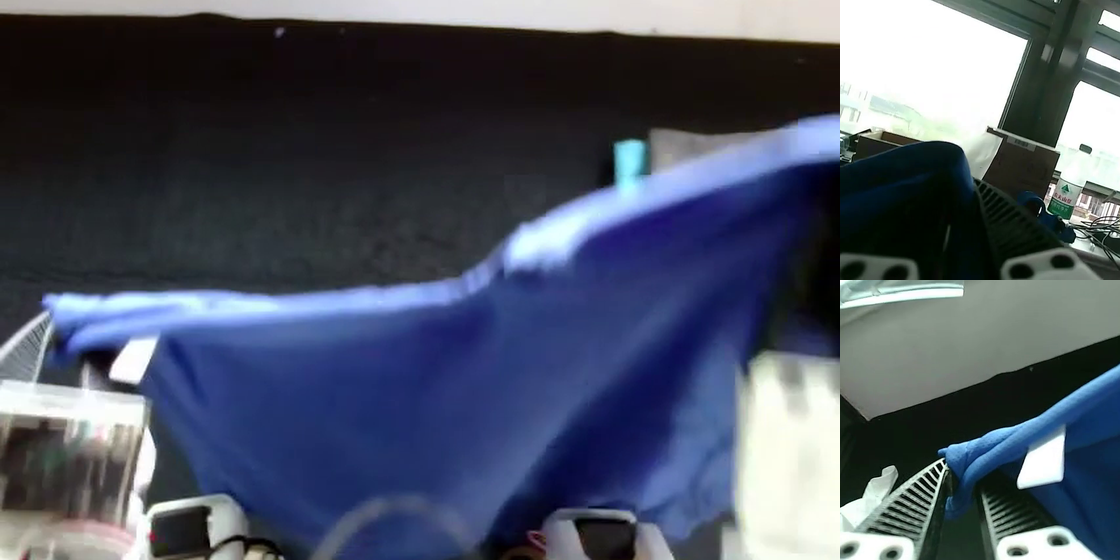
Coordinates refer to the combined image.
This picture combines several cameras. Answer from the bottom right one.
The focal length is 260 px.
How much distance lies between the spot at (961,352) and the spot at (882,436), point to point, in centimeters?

About 30.5 cm, straight-line.

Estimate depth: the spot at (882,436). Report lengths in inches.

Estimated at 28.0 in.

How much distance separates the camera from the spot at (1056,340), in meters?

I'd estimate 0.603 m.

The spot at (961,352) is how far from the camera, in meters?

Roughly 0.643 m.

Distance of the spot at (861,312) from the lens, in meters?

Roughly 0.573 m from the viewpoint.

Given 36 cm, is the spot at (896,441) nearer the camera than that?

no

